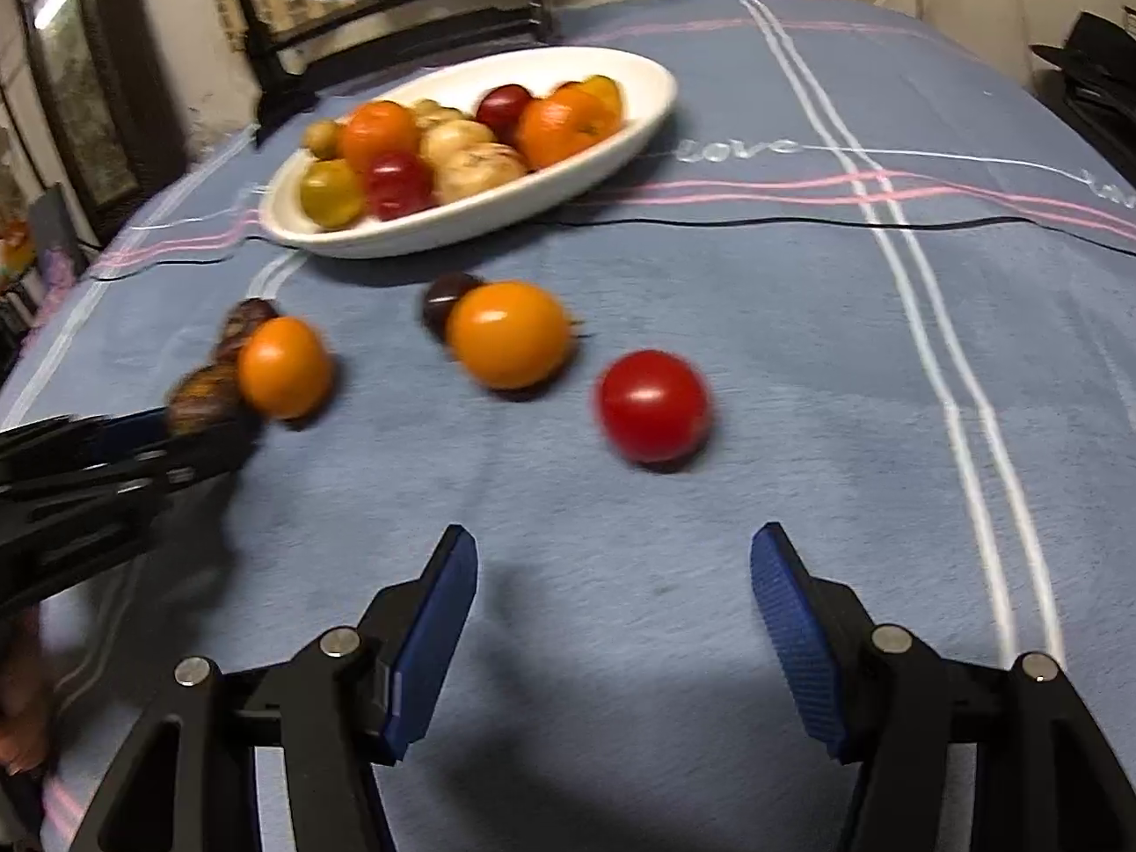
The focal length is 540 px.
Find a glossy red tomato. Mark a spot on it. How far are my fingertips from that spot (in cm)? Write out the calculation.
Where the fingertips would meet: at (621, 546), depth ~ 12.9 cm
Glossy red tomato: at (651, 400), depth ~ 13.9 cm
Ahead = object depth - fingertip depth = 13.9 - 12.9 = 1.0 cm
Right of the fingertips ~ 0.8 cm
Down from the fingertips ~ -3.6 cm
Total distance = sqrt(ahead**2 + right**2 + down**2) = sqrt(1.0**2 + 0.8**2 + (-3.6)**2) = 3.8 cm
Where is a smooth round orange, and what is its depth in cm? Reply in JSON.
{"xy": [284, 365], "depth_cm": 16.9}
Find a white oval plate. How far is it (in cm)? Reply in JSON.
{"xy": [660, 87], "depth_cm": 26.9}
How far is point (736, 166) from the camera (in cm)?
24.9
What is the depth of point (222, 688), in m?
0.06
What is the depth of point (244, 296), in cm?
24.7
